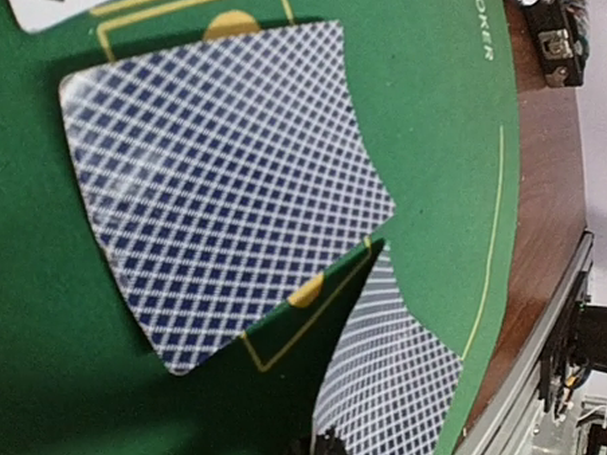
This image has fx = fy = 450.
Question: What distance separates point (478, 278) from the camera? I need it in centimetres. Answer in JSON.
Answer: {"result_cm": 21.1}

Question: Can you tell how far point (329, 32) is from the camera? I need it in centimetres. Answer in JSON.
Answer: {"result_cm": 11.8}

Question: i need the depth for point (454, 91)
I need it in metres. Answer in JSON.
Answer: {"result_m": 0.188}

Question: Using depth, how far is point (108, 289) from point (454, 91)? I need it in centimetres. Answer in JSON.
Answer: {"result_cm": 16.7}

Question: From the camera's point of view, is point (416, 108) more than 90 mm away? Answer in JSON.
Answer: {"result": true}

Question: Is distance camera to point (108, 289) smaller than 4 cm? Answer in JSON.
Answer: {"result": false}

